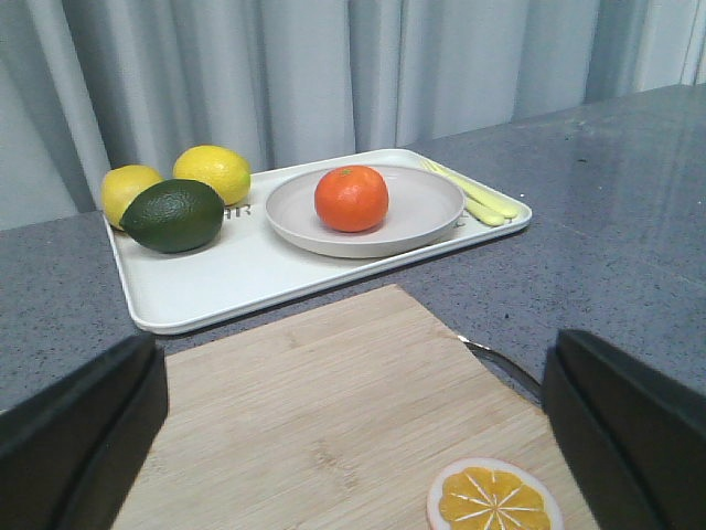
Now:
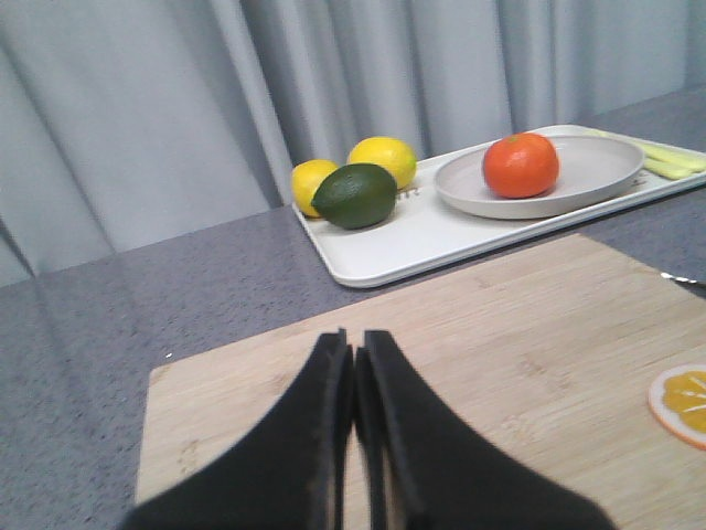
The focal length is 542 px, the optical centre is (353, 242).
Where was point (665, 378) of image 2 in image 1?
[446, 476]
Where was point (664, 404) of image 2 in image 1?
[440, 511]
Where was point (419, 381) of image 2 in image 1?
on the gripper
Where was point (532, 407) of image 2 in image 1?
[314, 514]
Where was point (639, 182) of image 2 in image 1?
[459, 224]
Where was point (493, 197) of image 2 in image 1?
[323, 228]
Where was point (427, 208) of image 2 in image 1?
[256, 233]
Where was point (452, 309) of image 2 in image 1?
[256, 376]
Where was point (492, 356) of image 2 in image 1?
[286, 441]
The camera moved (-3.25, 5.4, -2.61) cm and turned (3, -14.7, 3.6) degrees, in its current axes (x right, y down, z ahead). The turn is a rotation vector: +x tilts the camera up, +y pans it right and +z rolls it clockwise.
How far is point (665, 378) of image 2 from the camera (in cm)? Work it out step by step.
Same point in image 1: (446, 476)
Lens distortion: small
With the camera's turn undone = (446, 476) rotated by (-3, 14.7, -3.6) degrees = (622, 521)
Disparity in y = 521 − 378 = 143 px
Pixels from centre = 521 − 242 = 279 px
Depth = (focal length × move down − pixels from centre × move ahead) ÷ disparity = (542 × 5.4 − 279 × (-2.61)) ÷ 143 = (2926.8 − (-728.19)) ÷ 143 = 3654.99 ÷ 143 = 25.6 cm
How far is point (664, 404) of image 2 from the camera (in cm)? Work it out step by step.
Same point in image 1: (440, 511)
Lens distortion: small
With the camera's turn undone = (440, 511) rotated by (-3, 14.7, -3.6) degrees = (618, 561)
Disparity in y = 561 − 404 = 157 px
Pixels from centre = 561 − 242 = 319 px
Depth = (focal length × move down − pixels from centre × move ahead) ÷ disparity = (542 × 5.4 − 319 × (-2.61)) ÷ 157 = (2926.8 − (-832.59)) ÷ 157 = 3759.39 ÷ 157 = 23.9 cm
